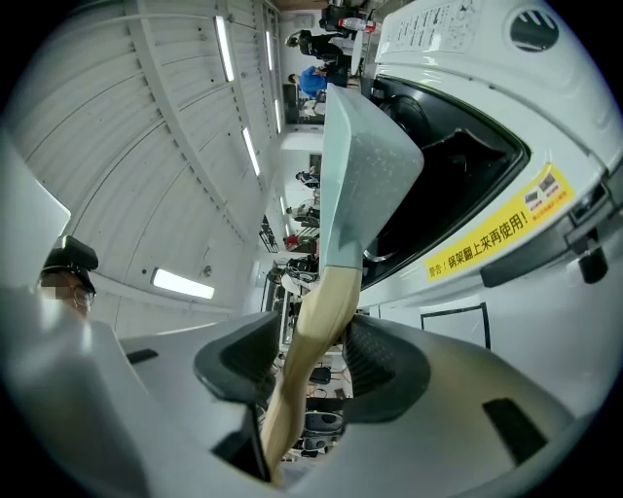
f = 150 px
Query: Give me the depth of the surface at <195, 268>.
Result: The depth is 2.20 metres.
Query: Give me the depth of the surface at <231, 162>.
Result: The depth is 2.87 metres.
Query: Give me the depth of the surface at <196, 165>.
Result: The depth is 1.78 metres.
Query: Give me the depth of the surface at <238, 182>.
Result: The depth is 3.33 metres.
